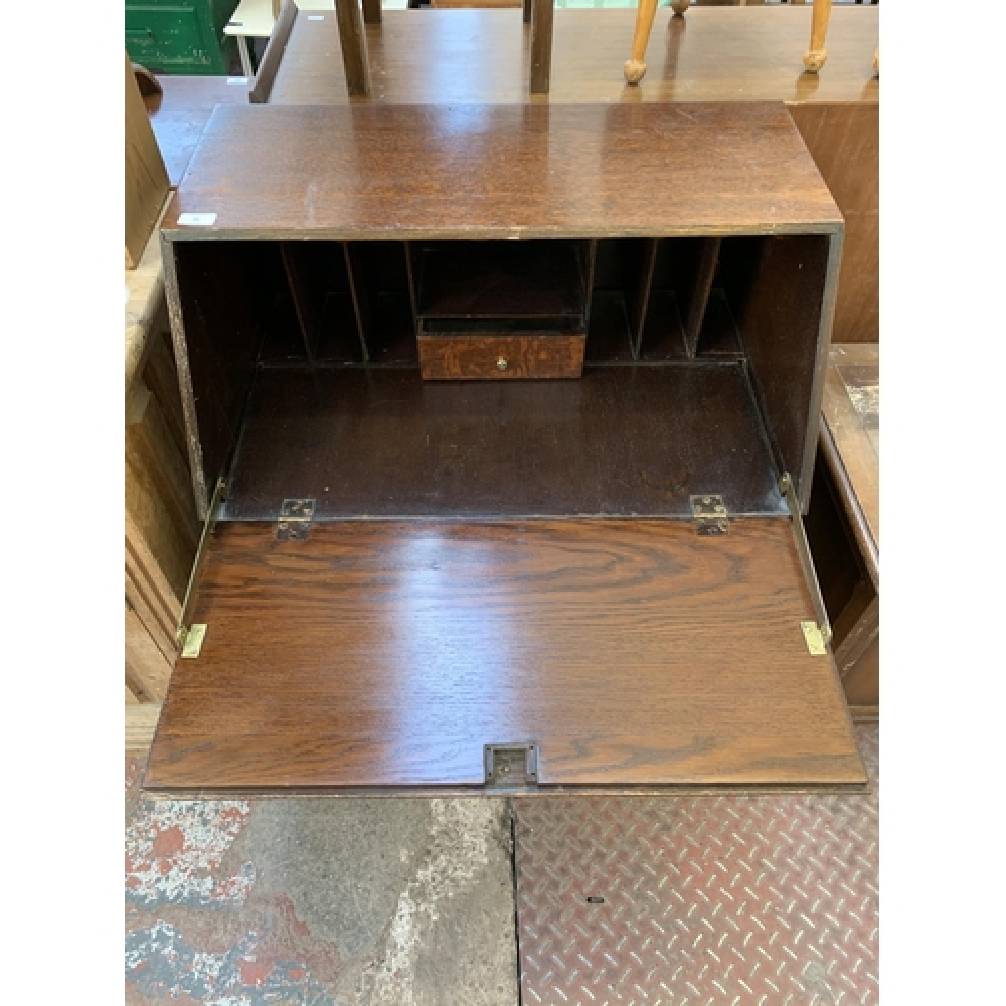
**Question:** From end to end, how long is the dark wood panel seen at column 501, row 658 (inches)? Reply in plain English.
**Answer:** Along its longest axis, the dark wood panel seen at column 501, row 658 measures 28.6 inches.

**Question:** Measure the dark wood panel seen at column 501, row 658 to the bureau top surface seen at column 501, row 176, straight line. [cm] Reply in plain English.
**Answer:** The straight-line distance between the dark wood panel seen at column 501, row 658 and the bureau top surface seen at column 501, row 176 is 54.6 centimetres.

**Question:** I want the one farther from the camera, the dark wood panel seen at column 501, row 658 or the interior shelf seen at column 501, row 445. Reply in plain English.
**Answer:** From the camera's viewpoint, the farther of the dark wood panel seen at column 501, row 658 and the interior shelf seen at column 501, row 445 is the interior shelf.

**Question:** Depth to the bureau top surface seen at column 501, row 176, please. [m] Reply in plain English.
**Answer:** The camera is separated from the bureau top surface seen at column 501, row 176 by 1.520 metres.

